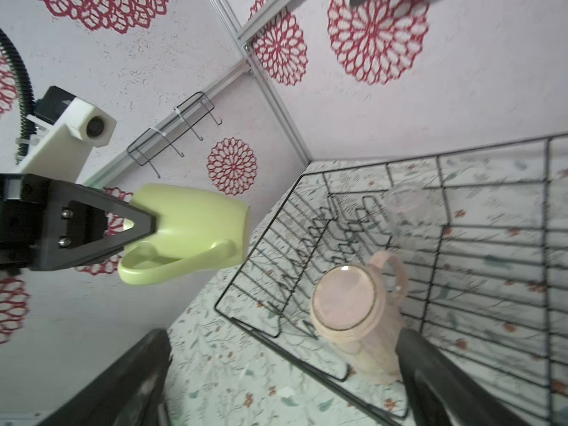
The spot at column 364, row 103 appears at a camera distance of 59.4 cm.
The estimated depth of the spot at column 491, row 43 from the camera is 37.0 cm.
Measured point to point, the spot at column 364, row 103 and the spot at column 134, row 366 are 65.3 cm apart.
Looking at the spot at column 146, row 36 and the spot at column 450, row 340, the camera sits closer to the spot at column 450, row 340.
